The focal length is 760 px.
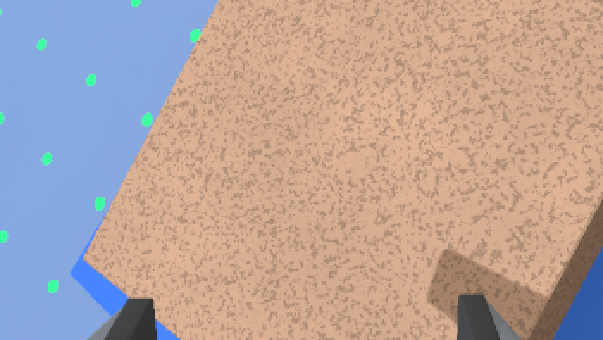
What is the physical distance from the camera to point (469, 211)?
0.246 meters

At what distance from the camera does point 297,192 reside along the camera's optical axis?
0.917 ft

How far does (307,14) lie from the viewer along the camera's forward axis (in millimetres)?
292

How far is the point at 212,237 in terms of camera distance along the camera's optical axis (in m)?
0.294

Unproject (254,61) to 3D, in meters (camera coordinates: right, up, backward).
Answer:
(-0.019, 0.043, -0.300)

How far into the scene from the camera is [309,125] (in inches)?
11.11

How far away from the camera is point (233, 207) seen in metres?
0.292

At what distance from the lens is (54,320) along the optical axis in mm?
384

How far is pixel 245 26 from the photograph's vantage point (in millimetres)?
306
